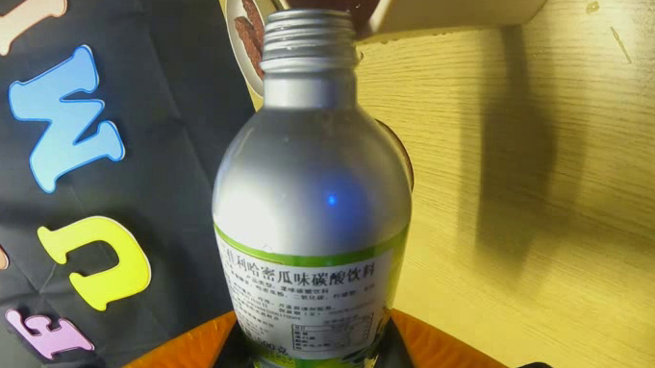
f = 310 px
<question>I want to know how far the small dish at pixel (245, 37) is from the camera.</question>
<answer>43.1 centimetres</answer>
<question>Depth of the bottle at pixel (312, 217) from the viewer?</question>
<answer>7.6 centimetres</answer>
<question>Check whether the surface at (425, 195) lies at a greater depth than the surface at (214, 85).</question>
<answer>No</answer>
<question>Need depth of the surface at (183, 311) from the camera.</question>
<answer>76.9 centimetres</answer>
<question>Depth estimate for the surface at (343, 200), please.</question>
<answer>7.8 centimetres</answer>
<question>Please estimate how far the small dish at pixel (245, 37) lies from the bottle at pixel (312, 217).</question>
<answer>46.3 centimetres</answer>
<question>Quick one: depth of the surface at (517, 90)?</question>
<answer>16.3 centimetres</answer>
